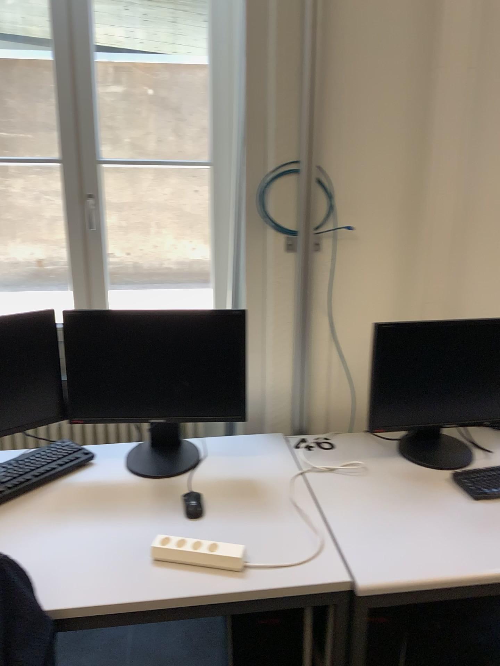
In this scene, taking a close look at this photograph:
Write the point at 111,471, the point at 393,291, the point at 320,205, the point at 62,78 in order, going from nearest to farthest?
the point at 111,471 < the point at 320,205 < the point at 393,291 < the point at 62,78

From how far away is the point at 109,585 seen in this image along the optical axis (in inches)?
49.7

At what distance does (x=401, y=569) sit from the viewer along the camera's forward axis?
1315 mm

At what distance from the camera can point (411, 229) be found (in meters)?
2.03

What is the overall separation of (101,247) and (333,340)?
3.59ft

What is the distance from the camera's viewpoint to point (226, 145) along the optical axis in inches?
91.3

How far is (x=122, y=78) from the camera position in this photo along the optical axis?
3.96m

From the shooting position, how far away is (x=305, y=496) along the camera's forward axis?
5.30ft

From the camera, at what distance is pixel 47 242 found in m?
4.20

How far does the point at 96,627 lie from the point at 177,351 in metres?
0.77

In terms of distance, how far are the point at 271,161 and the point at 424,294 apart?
0.75 meters

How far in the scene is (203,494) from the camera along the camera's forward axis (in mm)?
1638

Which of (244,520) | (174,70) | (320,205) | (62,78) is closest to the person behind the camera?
(244,520)

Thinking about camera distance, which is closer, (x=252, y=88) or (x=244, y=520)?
(x=244, y=520)

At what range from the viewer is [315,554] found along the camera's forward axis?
137 cm

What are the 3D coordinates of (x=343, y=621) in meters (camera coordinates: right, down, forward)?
(0.23, 0.71, 1.32)

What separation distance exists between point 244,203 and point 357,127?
46 centimetres

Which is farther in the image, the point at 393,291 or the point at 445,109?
the point at 393,291

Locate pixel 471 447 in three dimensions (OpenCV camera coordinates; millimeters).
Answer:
(735, 403, 1830)

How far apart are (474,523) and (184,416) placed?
89 cm

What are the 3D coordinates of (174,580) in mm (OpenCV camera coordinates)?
(-173, 593, 1288)

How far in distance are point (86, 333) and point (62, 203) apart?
889mm
